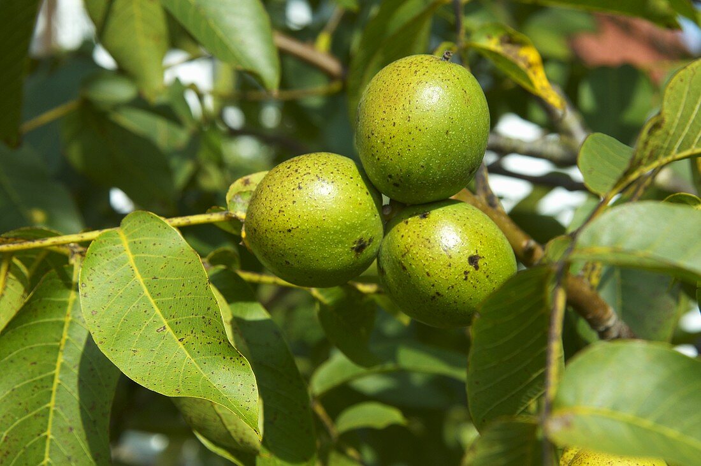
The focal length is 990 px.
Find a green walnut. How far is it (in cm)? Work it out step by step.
Location: (421, 129)
Opposite edges: (408, 203), (434, 56)
Span in the image = sqrt((434 - 408)**2 + (203 - 56)**2) = 149 px
Real span ~ 4.8 cm
Distance = focal length * real span / span in the image = 990 * 4.8 / 149 = 31.9 cm
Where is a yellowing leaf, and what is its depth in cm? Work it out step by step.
Location: (515, 59)
Opposite edges: (481, 27), (564, 105)
Span in the image = sqrt((564 - 481)**2 + (105 - 27)**2) = 114 px
Real span ~ 4.7 cm
Distance = focal length * real span / span in the image = 990 * 4.7 / 114 = 40.8 cm
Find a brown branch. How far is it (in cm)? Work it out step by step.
Location: (573, 283)
Opposite edges: (463, 189), (631, 336)
Span in the image = sqrt((631 - 463)**2 + (336 - 189)**2) = 223 px
Real span ~ 8.0 cm
Distance = focal length * real span / span in the image = 990 * 8.0 / 223 = 35.5 cm
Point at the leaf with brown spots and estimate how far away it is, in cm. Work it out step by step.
Location: (153, 302)
Opposite edges: (101, 234), (252, 430)
Span in the image = sqrt((252 - 101)**2 + (430 - 234)**2) = 247 px
Real span ~ 7.5 cm
Distance = focal length * real span / span in the image = 990 * 7.5 / 247 = 30.1 cm
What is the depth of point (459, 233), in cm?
31.7
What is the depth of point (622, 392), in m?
0.250
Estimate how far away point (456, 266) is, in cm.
31.2
